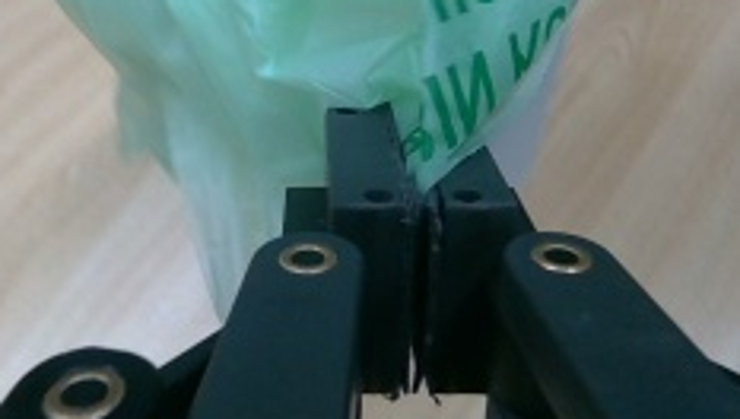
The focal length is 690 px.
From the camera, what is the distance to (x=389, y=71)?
0.376 ft

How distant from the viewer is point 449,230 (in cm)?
8.5

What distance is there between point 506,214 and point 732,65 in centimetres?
27.7

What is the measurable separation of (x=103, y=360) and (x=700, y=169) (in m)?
0.27

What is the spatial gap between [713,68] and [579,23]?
62mm

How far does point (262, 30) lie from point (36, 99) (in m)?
0.25

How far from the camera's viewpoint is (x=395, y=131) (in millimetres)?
107

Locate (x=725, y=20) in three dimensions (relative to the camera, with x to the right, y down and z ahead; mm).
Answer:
(169, -90, 328)

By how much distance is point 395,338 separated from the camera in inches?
3.45

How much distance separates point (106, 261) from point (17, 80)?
5.12 inches

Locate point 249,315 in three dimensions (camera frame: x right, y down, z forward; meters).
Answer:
(-0.012, 0.010, 0.067)

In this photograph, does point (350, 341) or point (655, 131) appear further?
point (655, 131)

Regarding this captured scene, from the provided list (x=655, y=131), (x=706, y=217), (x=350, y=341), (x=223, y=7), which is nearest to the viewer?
(x=350, y=341)

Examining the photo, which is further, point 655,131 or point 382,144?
point 655,131

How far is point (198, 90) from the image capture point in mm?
153

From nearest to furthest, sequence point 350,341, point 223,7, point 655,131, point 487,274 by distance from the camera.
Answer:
point 350,341, point 487,274, point 223,7, point 655,131

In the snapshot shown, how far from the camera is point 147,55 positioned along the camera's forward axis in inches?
6.12

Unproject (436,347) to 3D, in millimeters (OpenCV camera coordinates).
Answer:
(8, 17, 90)

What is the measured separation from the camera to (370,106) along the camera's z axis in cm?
11.6

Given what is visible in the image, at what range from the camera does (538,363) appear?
0.228 ft

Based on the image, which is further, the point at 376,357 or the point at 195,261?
the point at 195,261

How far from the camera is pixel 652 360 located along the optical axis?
0.203 feet
